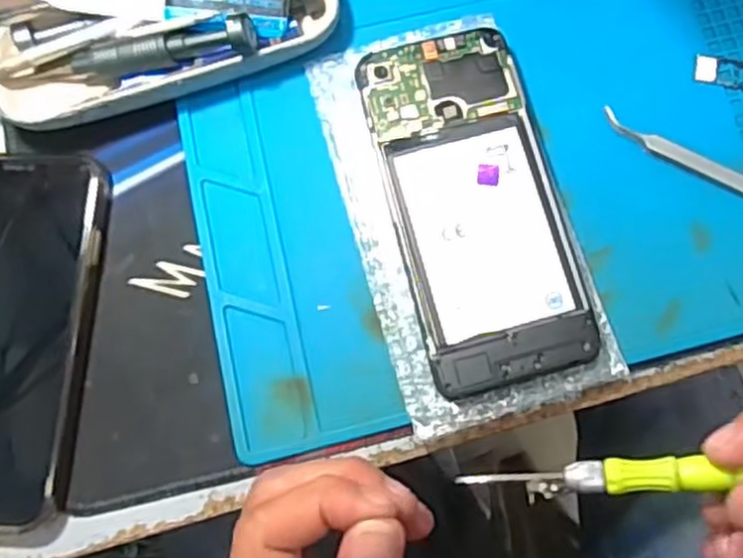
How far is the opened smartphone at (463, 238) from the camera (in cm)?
33.2
